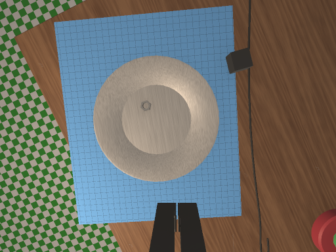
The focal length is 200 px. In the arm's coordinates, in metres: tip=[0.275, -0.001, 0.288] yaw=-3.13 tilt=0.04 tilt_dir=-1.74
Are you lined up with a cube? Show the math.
Cube: at (239, 60)
Where the gripper would land: (174, 144)
Error right in the image ≈ 0.102 m
Error up in the image ≈ 0.137 m
Image right, in the arm's axes = (cos(yaw), sin(yaw)) = (cos(-3.13), sin(-3.13)) = (-1.000, -0.012)
Image up, in the arm's axes = (-sin(yaw), cos(yaw)) = (0.012, -1.000)
Move = error right × image right + error up × image up = 0.102 × (-1.000, -0.012) + 0.137 × (0.012, -1.000) = (-0.100, -0.138) m
New position = tip + move = (0.275, -0.001) + (-0.100, -0.138) = (0.175, -0.139) m
Length of the move = √((-0.100)² + (-0.138)²) = 0.170 m
Lined up (within 0.02 m)? 0.170 ≥ 0.02, so no
